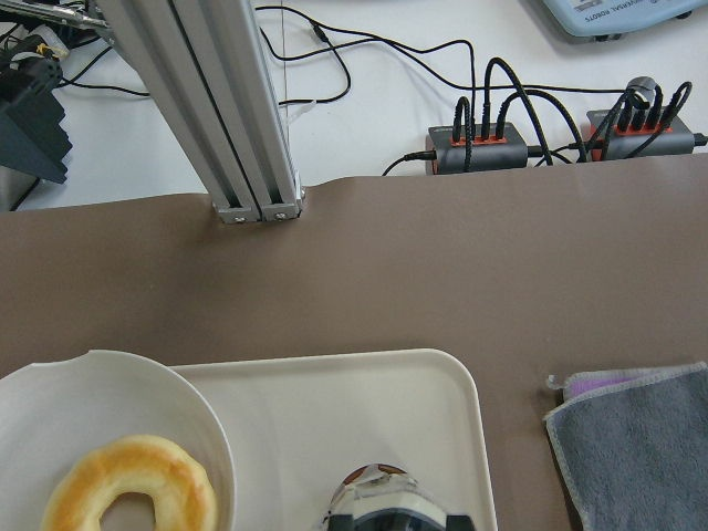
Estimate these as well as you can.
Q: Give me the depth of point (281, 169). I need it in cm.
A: 35.4 cm
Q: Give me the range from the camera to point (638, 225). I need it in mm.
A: 413 mm
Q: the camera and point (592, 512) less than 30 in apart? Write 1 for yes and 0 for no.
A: 1
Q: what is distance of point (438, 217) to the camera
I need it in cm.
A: 41.8 cm
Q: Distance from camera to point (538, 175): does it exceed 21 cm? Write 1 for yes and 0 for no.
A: 1
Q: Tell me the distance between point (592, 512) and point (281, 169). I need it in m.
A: 0.307 m
